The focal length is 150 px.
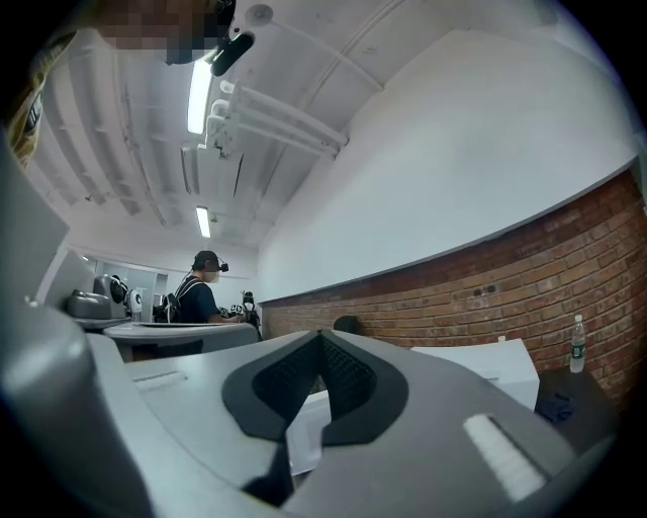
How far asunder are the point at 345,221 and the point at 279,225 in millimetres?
1993

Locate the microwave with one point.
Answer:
(484, 364)

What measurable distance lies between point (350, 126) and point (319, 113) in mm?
373

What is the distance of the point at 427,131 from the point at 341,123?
1.156m

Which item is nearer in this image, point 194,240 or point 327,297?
point 327,297

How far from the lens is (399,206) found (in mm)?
861

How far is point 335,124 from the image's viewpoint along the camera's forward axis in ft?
4.808

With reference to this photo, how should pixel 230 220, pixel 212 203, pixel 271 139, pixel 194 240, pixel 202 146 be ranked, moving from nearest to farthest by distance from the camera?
pixel 202 146 → pixel 271 139 → pixel 212 203 → pixel 230 220 → pixel 194 240

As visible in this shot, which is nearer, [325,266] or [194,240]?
[325,266]

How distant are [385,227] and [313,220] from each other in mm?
998

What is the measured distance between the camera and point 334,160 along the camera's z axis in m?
1.561

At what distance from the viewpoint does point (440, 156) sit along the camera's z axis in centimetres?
64.1

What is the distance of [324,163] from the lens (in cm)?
176.1

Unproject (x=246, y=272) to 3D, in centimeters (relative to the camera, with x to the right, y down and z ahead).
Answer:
(-218.1, 46.4, 405.7)

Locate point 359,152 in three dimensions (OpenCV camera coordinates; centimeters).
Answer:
(33.4, -95.4, 122.2)

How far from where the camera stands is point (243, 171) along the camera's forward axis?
6.865 ft

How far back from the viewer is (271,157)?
1.935 metres

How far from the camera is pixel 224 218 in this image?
2998 mm
